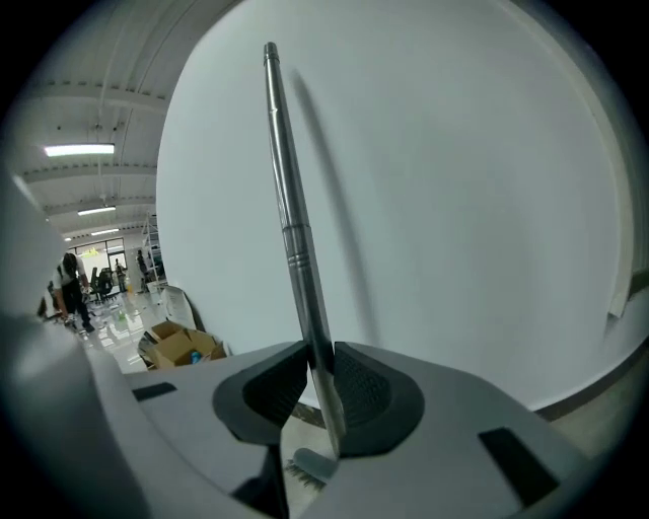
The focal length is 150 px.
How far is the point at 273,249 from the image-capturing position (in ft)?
0.772

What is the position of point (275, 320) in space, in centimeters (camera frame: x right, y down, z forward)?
(-8.8, 10.9, 26.7)

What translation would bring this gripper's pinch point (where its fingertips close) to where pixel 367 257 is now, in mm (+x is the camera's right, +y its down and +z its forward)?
(60, -58, 72)

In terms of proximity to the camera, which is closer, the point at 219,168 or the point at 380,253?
the point at 380,253

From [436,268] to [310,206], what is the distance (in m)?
0.170

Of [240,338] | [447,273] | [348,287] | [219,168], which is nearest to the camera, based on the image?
[447,273]

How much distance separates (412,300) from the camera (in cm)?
16.4

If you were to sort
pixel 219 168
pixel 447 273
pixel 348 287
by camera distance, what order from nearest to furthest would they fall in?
1. pixel 447 273
2. pixel 348 287
3. pixel 219 168

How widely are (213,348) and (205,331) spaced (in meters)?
0.104

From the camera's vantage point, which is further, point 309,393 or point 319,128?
point 309,393

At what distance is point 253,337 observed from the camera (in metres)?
0.313

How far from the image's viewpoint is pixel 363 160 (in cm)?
15.8

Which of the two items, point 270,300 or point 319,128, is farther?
point 270,300

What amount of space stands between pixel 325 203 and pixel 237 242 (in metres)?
0.186

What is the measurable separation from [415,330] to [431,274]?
0.076m

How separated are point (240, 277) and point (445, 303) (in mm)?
336

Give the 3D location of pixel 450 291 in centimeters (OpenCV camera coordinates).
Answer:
(14.7, 3.4, 14.4)

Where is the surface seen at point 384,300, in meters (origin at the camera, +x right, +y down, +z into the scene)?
(0.077, 0.048, 0.178)

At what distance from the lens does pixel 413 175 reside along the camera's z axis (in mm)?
140

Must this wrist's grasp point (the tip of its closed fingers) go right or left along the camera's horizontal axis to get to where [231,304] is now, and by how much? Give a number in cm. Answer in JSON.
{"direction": "left", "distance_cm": 20.4}

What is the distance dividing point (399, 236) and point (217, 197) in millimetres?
346

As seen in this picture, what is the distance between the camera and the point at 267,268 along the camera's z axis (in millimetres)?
248

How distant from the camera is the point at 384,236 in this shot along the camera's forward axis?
0.166 meters

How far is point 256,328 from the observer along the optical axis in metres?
0.299

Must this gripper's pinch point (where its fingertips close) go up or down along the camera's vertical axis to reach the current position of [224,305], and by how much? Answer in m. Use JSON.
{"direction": "down", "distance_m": 0.055}

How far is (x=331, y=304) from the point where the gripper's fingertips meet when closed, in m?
0.105

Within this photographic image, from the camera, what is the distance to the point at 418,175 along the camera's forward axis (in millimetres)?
138
